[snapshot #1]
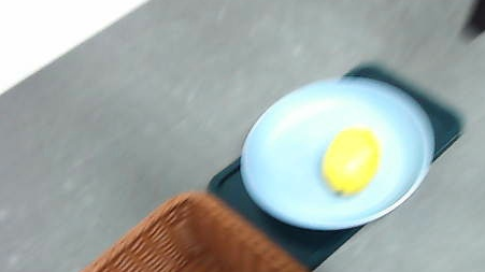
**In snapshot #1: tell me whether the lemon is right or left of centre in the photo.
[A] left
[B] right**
B

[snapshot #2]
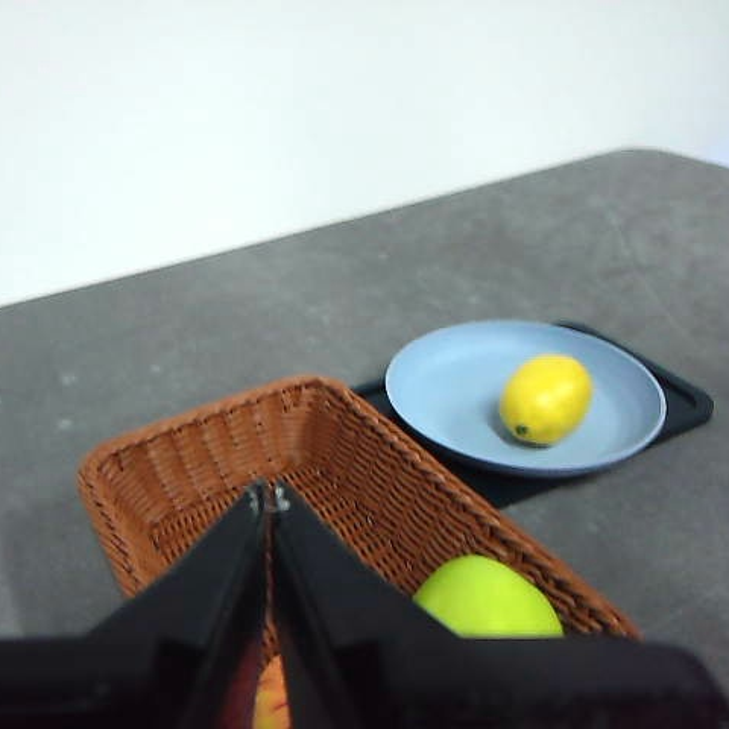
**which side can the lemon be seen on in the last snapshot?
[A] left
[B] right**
B

